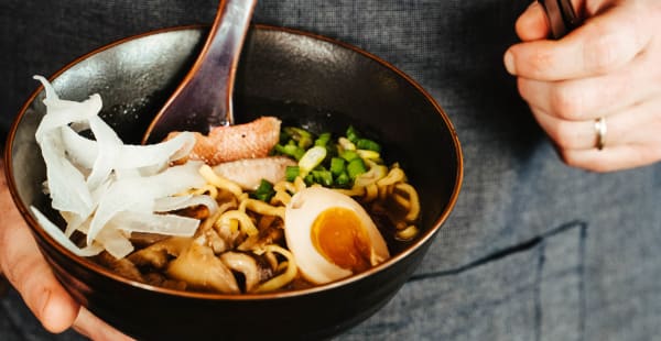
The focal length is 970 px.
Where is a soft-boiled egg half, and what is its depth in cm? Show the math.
Pixel: (331, 235)
Opposite edges: (288, 205), (374, 265)
Size in pixels = √((374 - 288)² + (265 - 205)²) = 105 px
True size ≈ 4.9 cm
Distance = focal length · true size / size in pixels = 970 · 4.9 / 105 = 45.3 cm
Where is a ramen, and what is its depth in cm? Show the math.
Pixel: (224, 202)
Opposite edges: (45, 186), (415, 219)
Size in pixels = √((415 - 45)² + (219 - 186)²) = 371 px
True size ≈ 17.3 cm
Distance = focal length · true size / size in pixels = 970 · 17.3 / 371 = 45.2 cm
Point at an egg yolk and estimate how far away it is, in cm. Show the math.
Pixel: (342, 239)
Opposite edges: (321, 213), (366, 268)
Size in pixels = √((366 - 321)² + (268 - 213)²) = 71 px
True size ≈ 3.3 cm
Distance = focal length · true size / size in pixels = 970 · 3.3 / 71 = 45.1 cm
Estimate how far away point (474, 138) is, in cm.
55.6
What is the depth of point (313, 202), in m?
0.451
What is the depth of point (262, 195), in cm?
48.3
